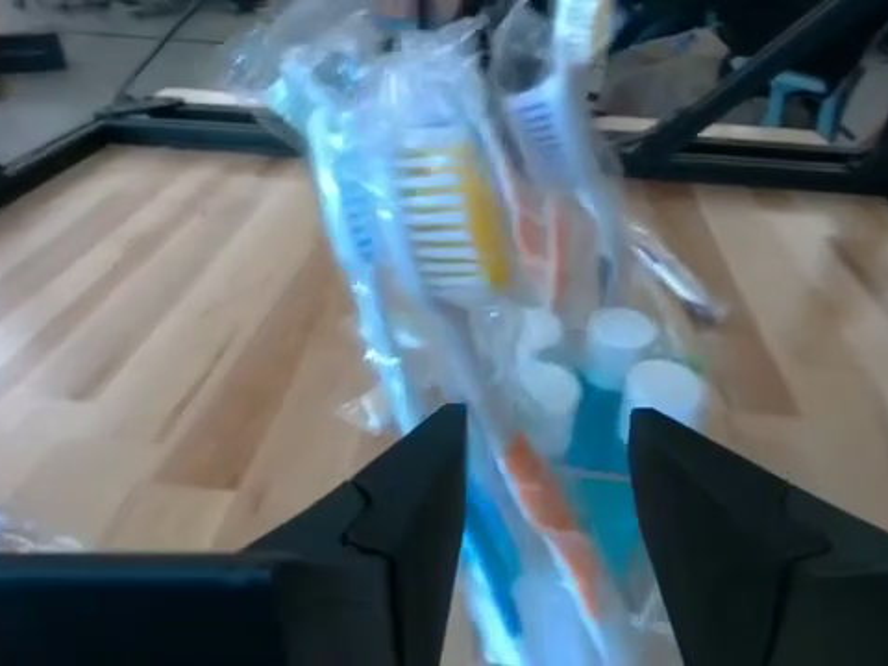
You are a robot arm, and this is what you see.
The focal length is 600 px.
Moving forward 9.6 cm along where it's aimed, does the hand stay short of the white cap seen at (665, 387)? Write 1 for yes and 0 for no. -> 0
What is the lateral distance, with direction, from the gripper tips to the white cap seen at (665, 387)? (Unit: cm) Tell me briefly. -> Estimate: 3.9 cm to the right.
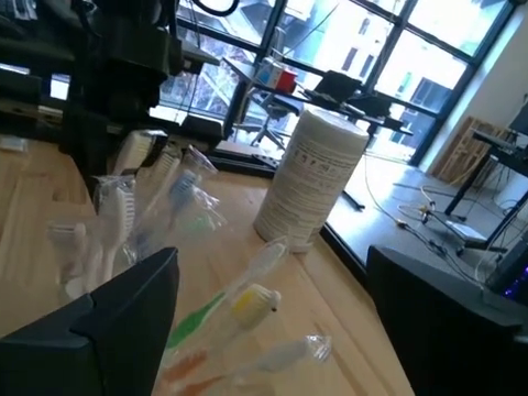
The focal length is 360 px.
Moving forward 4 cm along where it's aimed, does the hand stay short of the toothbrush seen at (256, 303)? Write 1 for yes and 0 for no. -> 1
What is the lateral distance, with direction, from the gripper tips to the toothbrush seen at (256, 303)? (Unit: cm) Tell me briefly. -> Estimate: 0.5 cm to the left.
